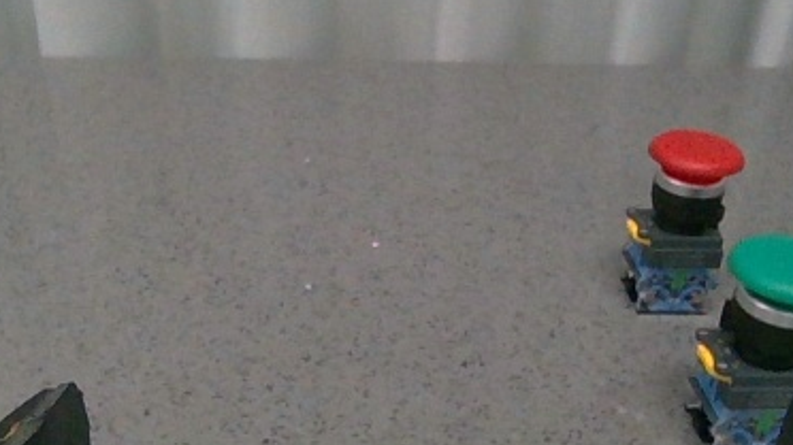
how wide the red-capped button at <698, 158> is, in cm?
Approx. 4 cm

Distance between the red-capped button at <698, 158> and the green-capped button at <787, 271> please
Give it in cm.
Approx. 8 cm

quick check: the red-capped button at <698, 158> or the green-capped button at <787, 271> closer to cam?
The green-capped button

